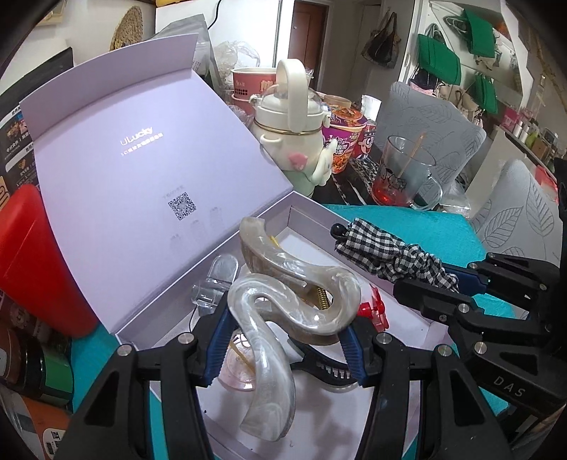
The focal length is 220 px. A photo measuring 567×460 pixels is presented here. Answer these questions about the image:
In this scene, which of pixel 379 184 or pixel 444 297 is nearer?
pixel 444 297

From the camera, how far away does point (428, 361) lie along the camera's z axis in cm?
6.1

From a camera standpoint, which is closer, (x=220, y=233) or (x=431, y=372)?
(x=431, y=372)

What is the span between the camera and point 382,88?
149.8 centimetres

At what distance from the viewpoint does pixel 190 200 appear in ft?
0.553

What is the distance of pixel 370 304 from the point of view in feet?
0.680

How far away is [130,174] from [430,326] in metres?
0.338

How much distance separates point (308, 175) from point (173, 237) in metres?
0.159

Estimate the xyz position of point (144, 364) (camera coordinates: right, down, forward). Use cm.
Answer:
(-5.3, 4.8, 6.1)

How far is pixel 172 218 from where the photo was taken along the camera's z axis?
15.8cm

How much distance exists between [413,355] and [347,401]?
126mm

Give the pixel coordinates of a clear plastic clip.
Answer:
[216,283]

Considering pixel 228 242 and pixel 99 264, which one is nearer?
pixel 99 264

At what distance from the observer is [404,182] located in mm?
277

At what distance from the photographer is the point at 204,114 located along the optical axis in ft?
0.637

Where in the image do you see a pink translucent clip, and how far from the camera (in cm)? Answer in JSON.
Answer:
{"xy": [235, 364], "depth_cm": 15.2}

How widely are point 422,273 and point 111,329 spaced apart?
0.215 m

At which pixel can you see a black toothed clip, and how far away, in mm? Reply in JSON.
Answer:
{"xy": [319, 364], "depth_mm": 152}

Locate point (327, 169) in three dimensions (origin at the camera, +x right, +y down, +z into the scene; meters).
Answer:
(0.054, -0.084, 0.248)

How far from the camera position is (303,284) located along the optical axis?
11.0 centimetres

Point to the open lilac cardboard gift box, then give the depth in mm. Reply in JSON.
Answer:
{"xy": [319, 212], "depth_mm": 223}
